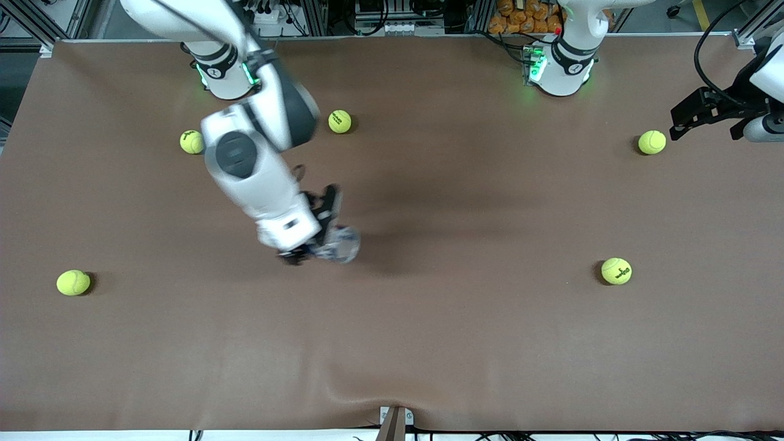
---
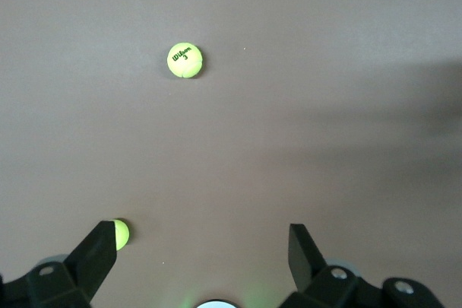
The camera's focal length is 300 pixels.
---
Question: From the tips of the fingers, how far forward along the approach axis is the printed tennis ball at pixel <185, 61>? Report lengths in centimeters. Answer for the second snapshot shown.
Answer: About 41.7 centimeters along the axis.

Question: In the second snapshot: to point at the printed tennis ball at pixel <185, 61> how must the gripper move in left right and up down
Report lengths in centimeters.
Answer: Go 6.0 centimeters to the left and 15.6 centimeters up.

